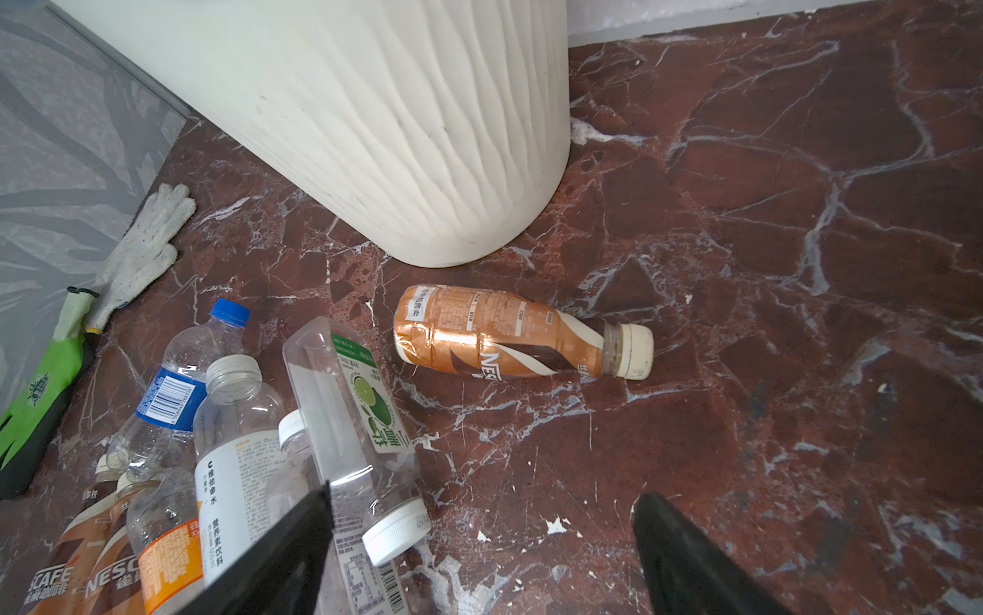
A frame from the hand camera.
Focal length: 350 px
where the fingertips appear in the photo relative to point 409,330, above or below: below
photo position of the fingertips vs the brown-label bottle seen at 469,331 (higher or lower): lower
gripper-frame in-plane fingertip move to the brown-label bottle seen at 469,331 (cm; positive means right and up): -0.4, -2.2
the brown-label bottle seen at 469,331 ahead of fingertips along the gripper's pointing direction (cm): 12.8
